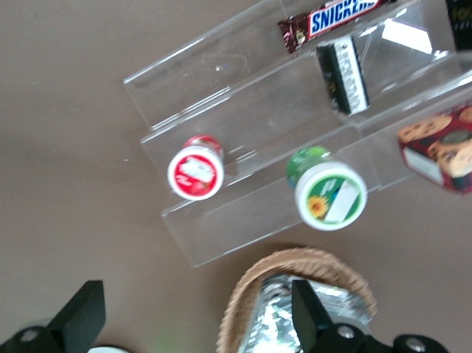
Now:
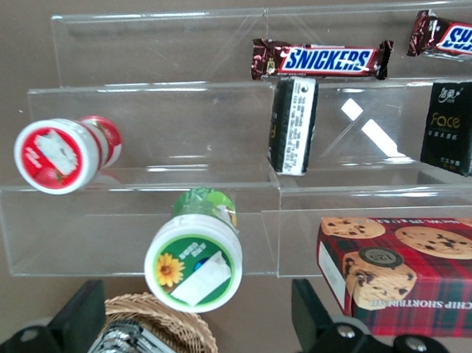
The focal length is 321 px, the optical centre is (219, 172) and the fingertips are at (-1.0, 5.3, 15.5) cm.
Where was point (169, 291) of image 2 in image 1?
[323, 219]
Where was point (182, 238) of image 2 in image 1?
[318, 182]
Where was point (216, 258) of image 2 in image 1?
[345, 185]
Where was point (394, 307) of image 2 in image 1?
out of view
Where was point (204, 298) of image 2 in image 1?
[347, 214]
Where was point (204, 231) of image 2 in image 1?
[330, 172]
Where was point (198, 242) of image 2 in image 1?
[329, 180]
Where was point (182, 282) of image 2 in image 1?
[329, 209]
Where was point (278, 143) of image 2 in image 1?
[340, 94]
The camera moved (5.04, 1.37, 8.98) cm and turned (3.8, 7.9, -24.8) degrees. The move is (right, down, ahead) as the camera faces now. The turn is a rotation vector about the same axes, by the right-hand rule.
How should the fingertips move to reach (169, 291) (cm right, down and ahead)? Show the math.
In image 1: (323, 219)
Lens distortion: small
Corrected for the turn = (323, 219) rotated by (-3.8, -7.9, 24.8) degrees = (245, 268)
Shift in x = 245 − 169 = 76 px
Pixels from centre = 245 − 219 = 26 px
Depth = (focal length × move right − pixels from centre × move ahead) / shift = (321 × 5.04 − 26 × 8.98) / 76 = (1617.84 − 233.48) / 76 = 1384.36 / 76 = 18.2 cm
Right of the camera = (x − centre x) × depth / focal length = (169 − 219) × 18.2 / 321 = -2.8 cm
Down from the camera = (y − centre y) × depth / focal length = (291 − 172) × 18.2 / 321 = 6.7 cm
From the fingertips = (right, down, depth) − fingertips = (-2.8, 6.7, 18.2) − (-1.0, 5.3, 15.5) = (-1.8, 1.4, 2.7) cm
Between the fingers? no
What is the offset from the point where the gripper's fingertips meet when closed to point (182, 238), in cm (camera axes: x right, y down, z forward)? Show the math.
In image 1: (318, 182)
Lens distortion: small
Corrected for the turn = (318, 182) rotated by (-3.8, -7.9, 24.8) degrees = (256, 233)
Shift in x = 256 − 182 = 74 px
Pixels from centre = 256 − 219 = 37 px
Depth = (focal length × move right − pixels from centre × move ahead) / shift = (321 × 5.04 − 37 × 8.98) / 74 = (1617.84 − 332.26) / 74 = 1285.58 / 74 = 17.4 cm
Right of the camera = (x − centre x) × depth / focal length = (182 − 219) × 17.4 / 321 = -2.0 cm
Down from the camera = (y − centre y) × depth / focal length = (238 − 172) × 17.4 / 321 = 3.6 cm
From the fingertips = (right, down, depth) − fingertips = (-2.0, 3.6, 17.4) − (-1.0, 5.3, 15.5) = (-1.0, -1.7, 1.9) cm
Between the fingers? no
